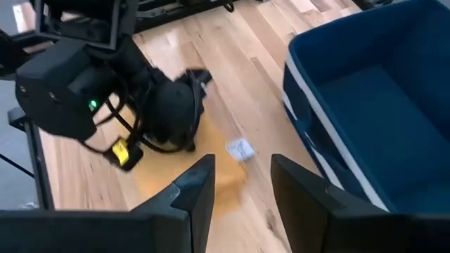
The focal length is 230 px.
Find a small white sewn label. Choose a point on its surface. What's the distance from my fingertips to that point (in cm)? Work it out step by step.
Where the fingertips would meet: at (246, 164), depth ~ 10.9 cm
Small white sewn label: at (240, 150), depth ~ 38.4 cm
Forward = object depth - fingertip depth = 38.4 - 10.9 = 27.5 cm
Right of the fingertips ~ 1.6 cm
Down from the fingertips ~ 2.2 cm
Total distance = sqrt(forward**2 + right**2 + down**2) = sqrt(27.5**2 + 1.6**2 + 2.2**2) = 27.6 cm
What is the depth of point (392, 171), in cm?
37.2
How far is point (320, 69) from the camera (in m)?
0.416
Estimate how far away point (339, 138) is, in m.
0.270
